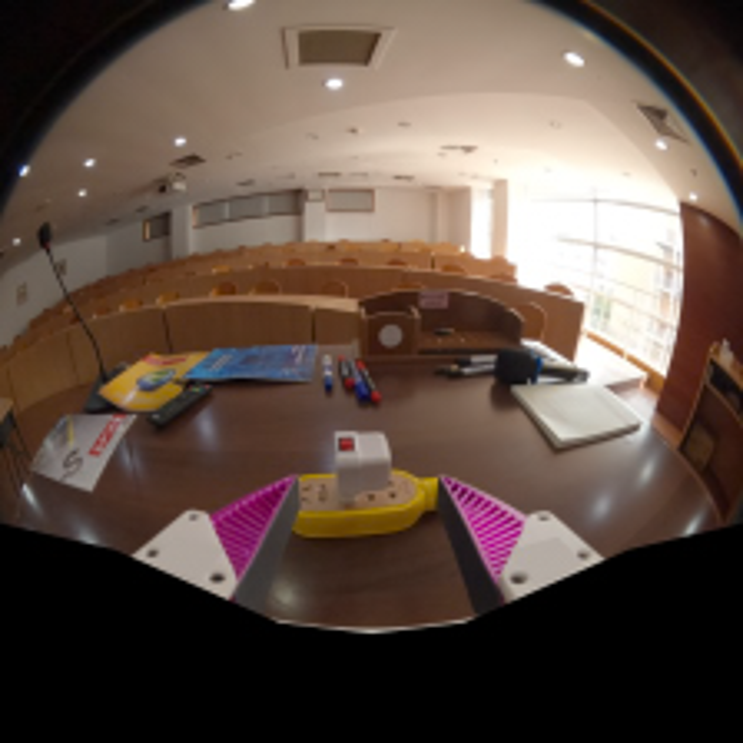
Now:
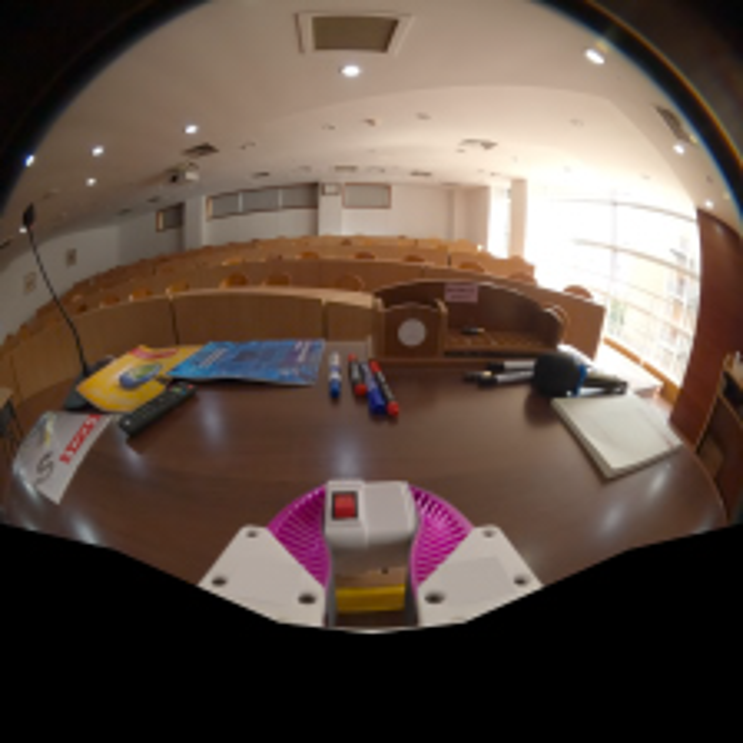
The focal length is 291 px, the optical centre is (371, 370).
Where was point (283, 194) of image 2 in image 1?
[269, 200]
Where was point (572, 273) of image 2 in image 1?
[554, 271]
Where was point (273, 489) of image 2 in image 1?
[286, 457]
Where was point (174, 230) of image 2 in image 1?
[160, 239]
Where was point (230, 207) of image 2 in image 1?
[216, 214]
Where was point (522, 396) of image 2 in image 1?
[487, 385]
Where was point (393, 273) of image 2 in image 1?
[377, 278]
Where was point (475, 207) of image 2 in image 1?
[458, 208]
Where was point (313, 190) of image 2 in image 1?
[297, 197]
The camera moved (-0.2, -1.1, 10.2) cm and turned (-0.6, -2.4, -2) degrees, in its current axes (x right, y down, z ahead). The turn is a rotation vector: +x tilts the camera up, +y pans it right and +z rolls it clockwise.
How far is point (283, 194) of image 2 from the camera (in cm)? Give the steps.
In image 1: (269, 200)
Lens distortion: too large to triangulate
Depth by eye ≈ 578.5 cm
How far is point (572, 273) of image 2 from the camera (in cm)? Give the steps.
In image 1: (554, 271)
Lens distortion: too large to triangulate
Depth by eye ≈ 410.9 cm
